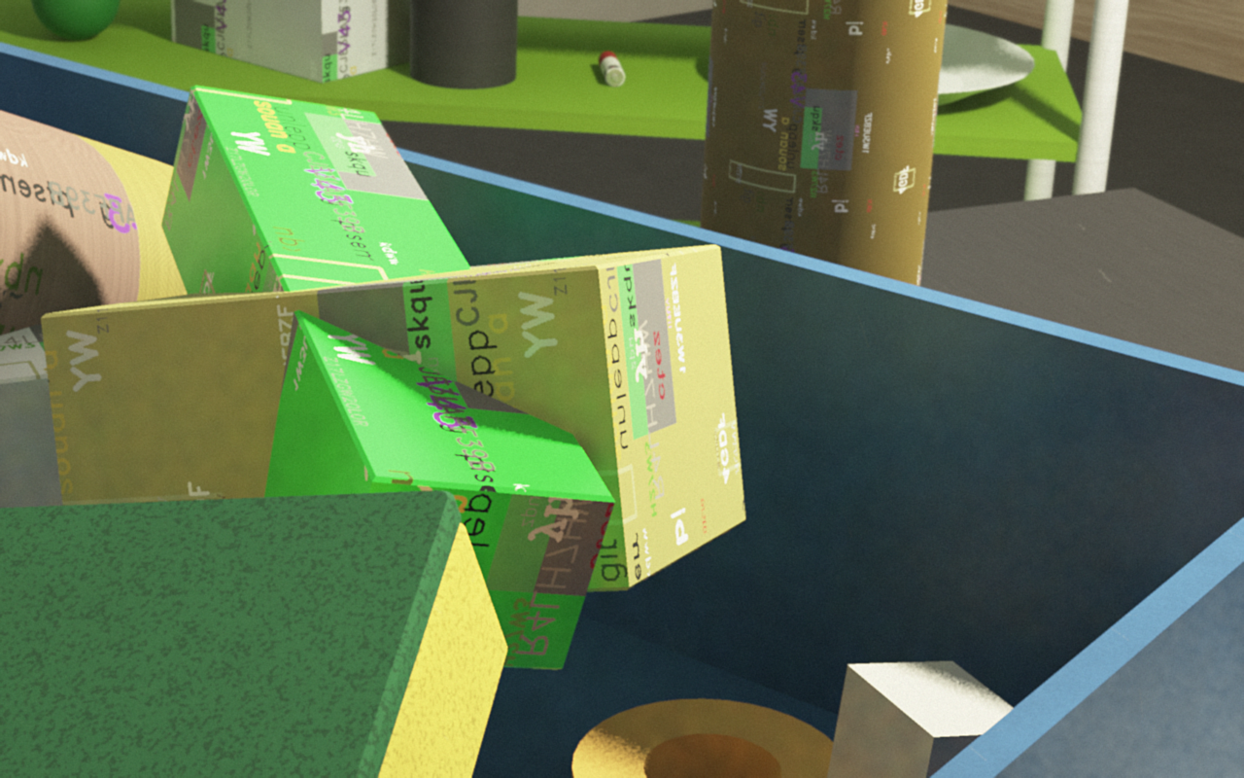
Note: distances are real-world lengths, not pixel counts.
Going straight from the spot at (x=615, y=489) to the spot at (x=881, y=116) covers 313 millimetres.
Going straight from the spot at (x=708, y=194) to the spot at (x=328, y=486) covers 353 millimetres.
Going straight from the spot at (x=983, y=50) to the spot at (x=835, y=233) covers 1090 millimetres.
Along the optical axis, the spot at (x=706, y=583) is offset behind the spot at (x=328, y=486) by 168 millimetres.
By my estimate, the spot at (x=881, y=116) is 744 millimetres from the camera.
The distance from the camera to the spot at (x=835, y=233) is 756 millimetres.
